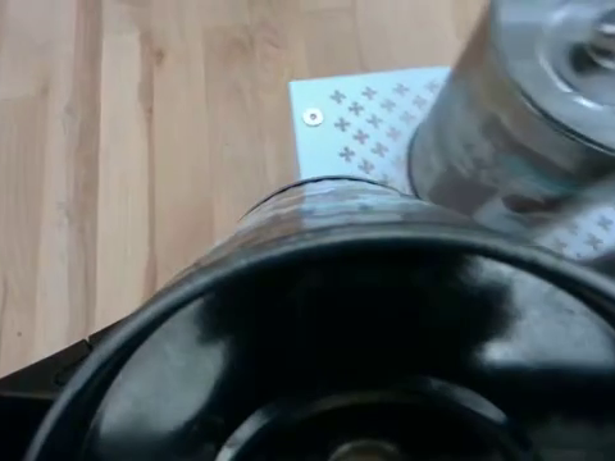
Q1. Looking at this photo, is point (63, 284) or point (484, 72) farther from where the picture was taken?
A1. point (63, 284)

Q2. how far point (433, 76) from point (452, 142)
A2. 7.6 centimeters

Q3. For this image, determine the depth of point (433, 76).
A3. 20.8 centimeters

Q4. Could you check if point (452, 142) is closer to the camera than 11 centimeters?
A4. no

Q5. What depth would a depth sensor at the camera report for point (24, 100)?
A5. 35.8 centimeters

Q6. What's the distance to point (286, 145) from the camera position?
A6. 34.8 centimeters

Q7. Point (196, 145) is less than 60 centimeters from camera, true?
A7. yes

